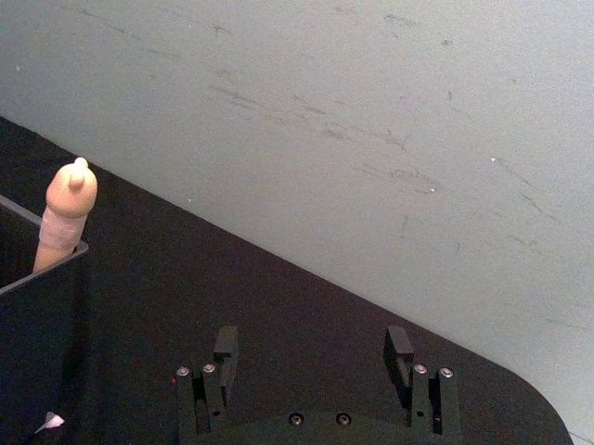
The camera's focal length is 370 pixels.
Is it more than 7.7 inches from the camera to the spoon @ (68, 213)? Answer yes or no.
no
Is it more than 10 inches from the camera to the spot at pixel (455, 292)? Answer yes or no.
yes
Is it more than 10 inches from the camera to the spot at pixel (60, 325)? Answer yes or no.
no
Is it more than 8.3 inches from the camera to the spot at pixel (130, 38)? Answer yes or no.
yes
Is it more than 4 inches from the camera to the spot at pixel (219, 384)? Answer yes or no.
yes
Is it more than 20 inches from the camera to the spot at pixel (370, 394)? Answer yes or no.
no
